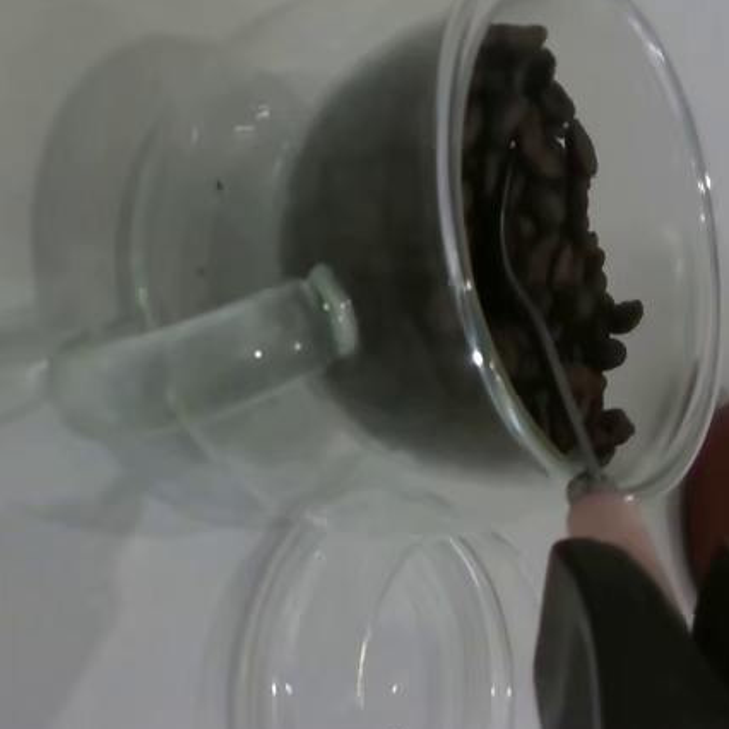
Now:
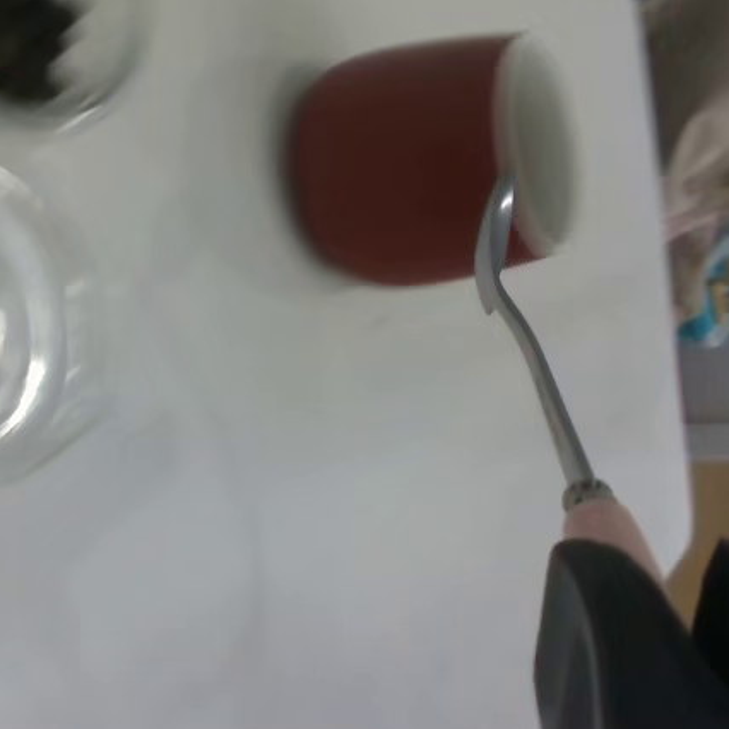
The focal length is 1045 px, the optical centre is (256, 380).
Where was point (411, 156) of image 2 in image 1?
out of view
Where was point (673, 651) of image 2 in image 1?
on the gripper
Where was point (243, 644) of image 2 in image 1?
out of view
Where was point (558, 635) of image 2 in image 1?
on the gripper
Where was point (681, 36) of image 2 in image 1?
out of view
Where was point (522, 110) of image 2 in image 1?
out of view
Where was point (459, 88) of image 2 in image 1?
out of view
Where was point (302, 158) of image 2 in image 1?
[699, 489]
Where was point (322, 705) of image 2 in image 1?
out of view
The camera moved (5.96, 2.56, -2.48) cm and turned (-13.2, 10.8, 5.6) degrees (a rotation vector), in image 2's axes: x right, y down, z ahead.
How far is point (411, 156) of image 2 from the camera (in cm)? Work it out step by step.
Same point in image 1: out of view, so can't triangulate
Depth ≈ 36.1 cm
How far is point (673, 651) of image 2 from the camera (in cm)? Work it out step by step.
Same point in image 1: it moves with the camera, so can't triangulate
Depth ≈ 9.8 cm
